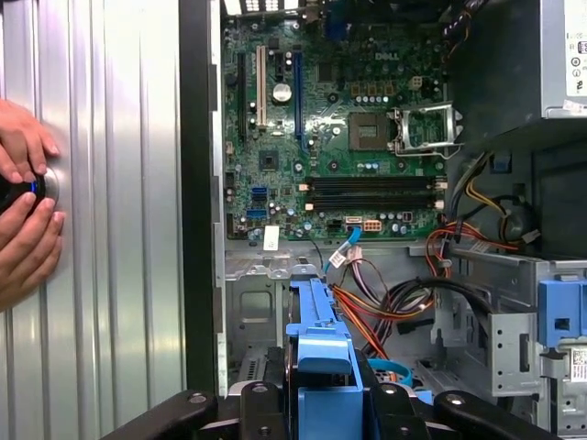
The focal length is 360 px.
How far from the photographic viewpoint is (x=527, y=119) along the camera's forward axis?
27.6 cm

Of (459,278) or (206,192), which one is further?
(459,278)

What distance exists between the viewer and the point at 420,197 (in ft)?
1.302

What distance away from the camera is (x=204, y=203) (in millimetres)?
241

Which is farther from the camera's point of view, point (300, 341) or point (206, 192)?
point (206, 192)

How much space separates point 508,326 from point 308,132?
0.262 metres

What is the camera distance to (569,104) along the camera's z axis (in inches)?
10.34

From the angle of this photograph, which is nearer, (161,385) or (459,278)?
(459,278)

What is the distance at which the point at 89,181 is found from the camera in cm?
41.0

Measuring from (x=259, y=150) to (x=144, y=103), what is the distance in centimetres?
14.5

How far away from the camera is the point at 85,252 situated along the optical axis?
1.347 feet

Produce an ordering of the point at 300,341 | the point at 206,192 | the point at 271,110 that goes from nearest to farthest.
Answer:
1. the point at 300,341
2. the point at 206,192
3. the point at 271,110

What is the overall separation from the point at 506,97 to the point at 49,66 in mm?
472

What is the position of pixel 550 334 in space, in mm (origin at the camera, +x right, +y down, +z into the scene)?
(181, 77, 252)

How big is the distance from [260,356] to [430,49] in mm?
389

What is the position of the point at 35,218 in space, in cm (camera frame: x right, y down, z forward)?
(-27.0, -0.7, 37.6)

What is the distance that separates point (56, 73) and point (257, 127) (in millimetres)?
239

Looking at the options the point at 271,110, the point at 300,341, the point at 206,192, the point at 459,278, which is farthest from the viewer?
the point at 271,110

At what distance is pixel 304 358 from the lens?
11.7cm

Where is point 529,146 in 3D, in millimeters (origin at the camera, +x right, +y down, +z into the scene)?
(241, -80, 366)

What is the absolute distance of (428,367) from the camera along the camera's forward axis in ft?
1.341

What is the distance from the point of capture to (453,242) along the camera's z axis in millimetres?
382

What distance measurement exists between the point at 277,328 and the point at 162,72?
0.316 metres
